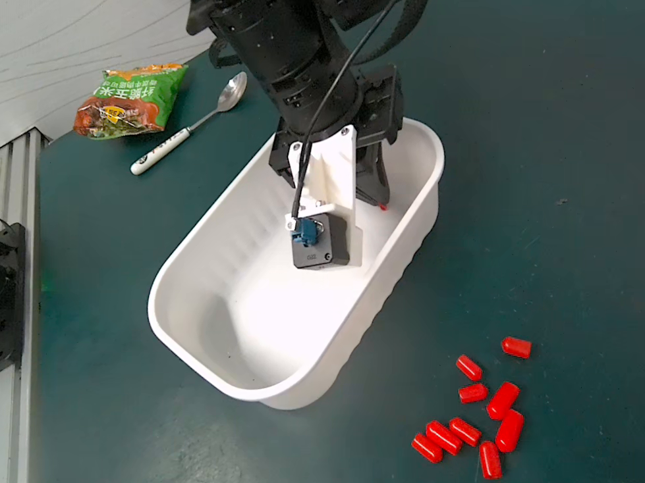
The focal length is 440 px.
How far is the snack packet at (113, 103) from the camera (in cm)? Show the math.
Physical size ≈ 12.7 cm
Opposite edges: (79, 107), (176, 96)
Size in pixels = √((176 - 79)² + (107 - 96)²) = 98 px
Depth = focal length × physical size / size in pixels = 440 × 12.7 / 98 = 57.0 cm
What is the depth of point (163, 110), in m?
0.60
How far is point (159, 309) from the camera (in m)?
0.37
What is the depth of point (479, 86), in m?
0.48
